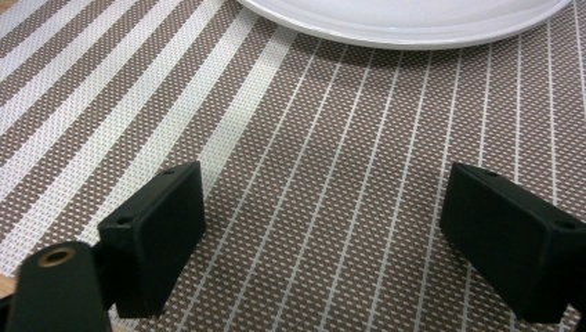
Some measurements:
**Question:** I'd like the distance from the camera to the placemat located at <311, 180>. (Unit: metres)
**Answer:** 0.109m

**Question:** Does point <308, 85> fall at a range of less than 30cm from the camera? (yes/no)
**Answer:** Yes

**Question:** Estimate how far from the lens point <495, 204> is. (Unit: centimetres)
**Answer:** 6.9cm

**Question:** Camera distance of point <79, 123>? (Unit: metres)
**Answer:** 0.123m

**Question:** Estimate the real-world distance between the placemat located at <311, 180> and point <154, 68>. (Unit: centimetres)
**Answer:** 9.0cm

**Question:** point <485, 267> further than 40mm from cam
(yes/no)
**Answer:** Yes

